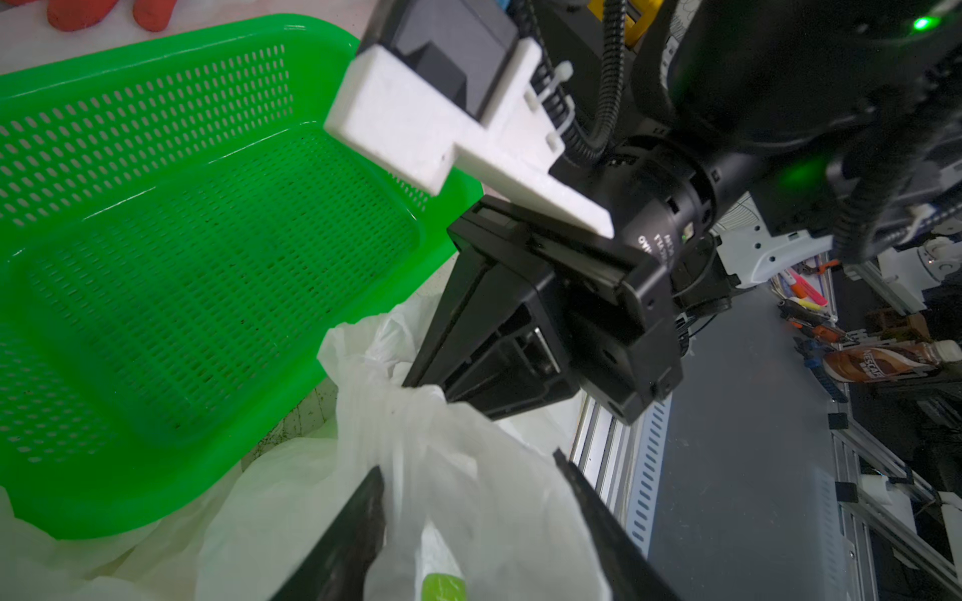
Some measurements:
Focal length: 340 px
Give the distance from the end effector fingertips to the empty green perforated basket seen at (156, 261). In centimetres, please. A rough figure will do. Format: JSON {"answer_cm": 35}
